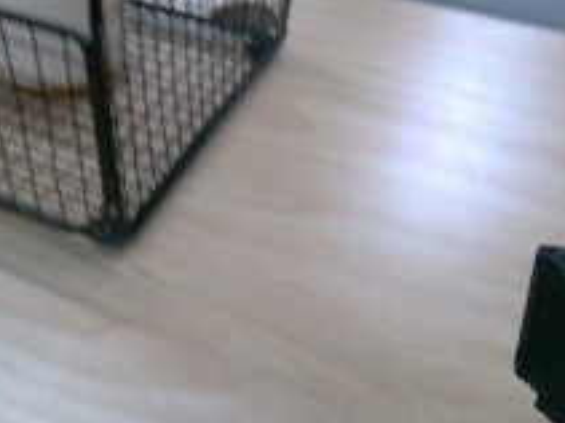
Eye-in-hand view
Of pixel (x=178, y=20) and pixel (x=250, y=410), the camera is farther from pixel (x=178, y=20).
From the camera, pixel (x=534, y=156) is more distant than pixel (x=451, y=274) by 6.7 centimetres.
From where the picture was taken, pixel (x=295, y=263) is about 26.0 centimetres away.
